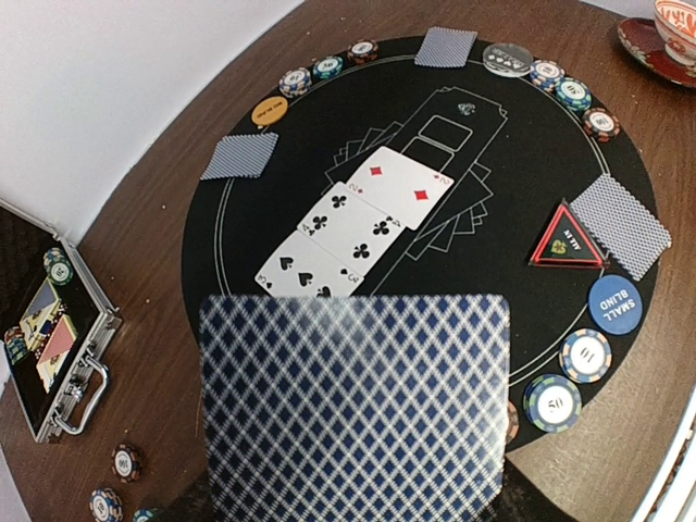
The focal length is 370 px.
> Tell me the distance between pixel <313, 47> and pixel <215, 332>. Measure in cm.
51.9
> I'd like the distance from the camera to pixel <621, 101>. Measure in cm.
30.7
> How much is the distance from pixel <50, 270> to pixel <458, 44>, in cm?
61.5
